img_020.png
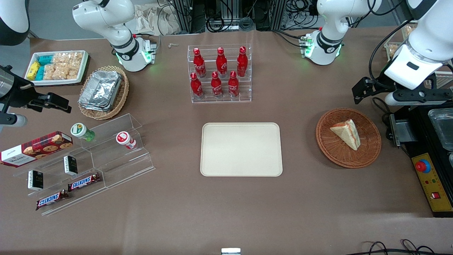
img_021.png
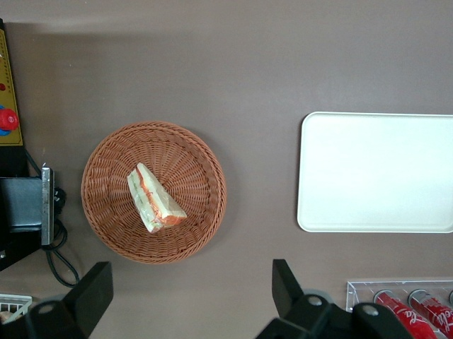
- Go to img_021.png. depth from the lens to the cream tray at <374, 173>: 60.7cm
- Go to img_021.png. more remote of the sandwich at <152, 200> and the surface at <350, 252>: the surface at <350, 252>
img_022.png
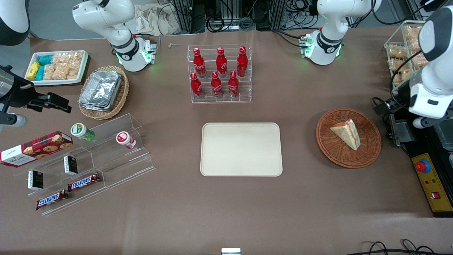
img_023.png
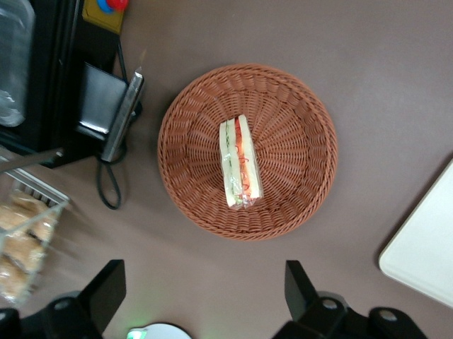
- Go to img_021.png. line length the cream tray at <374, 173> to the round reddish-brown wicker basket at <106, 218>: 59.2cm
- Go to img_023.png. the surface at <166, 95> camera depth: 49.3cm
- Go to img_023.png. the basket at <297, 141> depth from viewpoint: 46.4cm
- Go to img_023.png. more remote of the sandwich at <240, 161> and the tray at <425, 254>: the tray
